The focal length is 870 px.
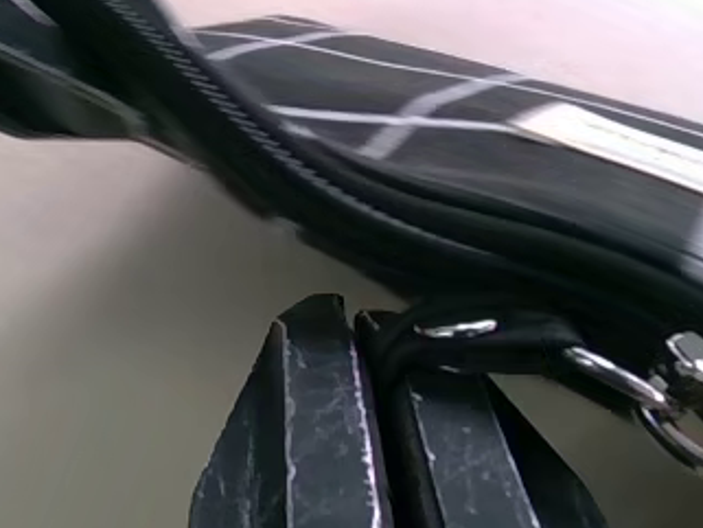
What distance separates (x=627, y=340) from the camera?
3.13 inches

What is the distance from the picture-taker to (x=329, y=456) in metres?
0.065

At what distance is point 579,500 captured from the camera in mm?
68

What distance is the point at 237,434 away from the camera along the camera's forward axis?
69 millimetres

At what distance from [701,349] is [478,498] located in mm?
26

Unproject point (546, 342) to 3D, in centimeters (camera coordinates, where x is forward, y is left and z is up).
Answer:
(7.7, -1.7, -0.7)

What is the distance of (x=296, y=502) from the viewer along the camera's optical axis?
0.202 feet

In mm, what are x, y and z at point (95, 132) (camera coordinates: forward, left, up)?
(104, 32, 16)

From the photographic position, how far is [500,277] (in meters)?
0.081

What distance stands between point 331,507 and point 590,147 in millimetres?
63

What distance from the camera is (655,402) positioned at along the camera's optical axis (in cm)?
7.6

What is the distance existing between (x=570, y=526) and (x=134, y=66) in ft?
0.195

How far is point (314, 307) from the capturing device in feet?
0.282

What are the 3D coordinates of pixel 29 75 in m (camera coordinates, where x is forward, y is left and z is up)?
(0.092, 0.035, 0.021)

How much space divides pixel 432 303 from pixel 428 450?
0.059 ft

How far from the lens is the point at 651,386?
0.254 ft

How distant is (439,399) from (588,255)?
0.020 metres

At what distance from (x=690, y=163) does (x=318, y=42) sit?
0.067 m
